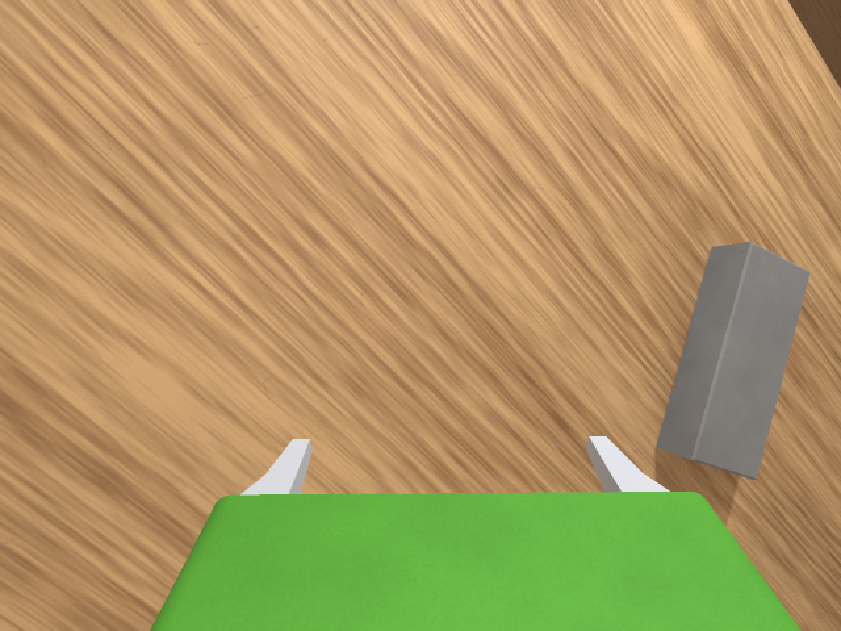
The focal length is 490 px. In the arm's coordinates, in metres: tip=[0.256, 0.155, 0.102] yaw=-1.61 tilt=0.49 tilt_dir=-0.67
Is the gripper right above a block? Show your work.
Block: at (733, 359)
Spot straight below the gripper: (410, 414)
Offset right in the picture ≈ 0.173 m
Offset up in the picture ≈ 0.024 m
Picture right, in the arm's axes = (cos(yaw), sin(yaw)) = (cos(-1.61), sin(-1.61)) = (-0.039, -0.999)
Picture up, in the arm's axes = (-sin(yaw), cos(yaw)) = (0.999, -0.039)
Move = offset right × picture right + offset up × picture up = 0.173 × (-0.039, -0.999) + 0.024 × (0.999, -0.039) = (0.017, -0.174) m
Target = tip + move = (0.256, 0.155) + (0.017, -0.174) = (0.273, -0.019) m
Distance to move = √(0.017² + (-0.174)²) = 0.175 m
Lined up (within 0.02 m)? 0.175 ≥ 0.02, so no
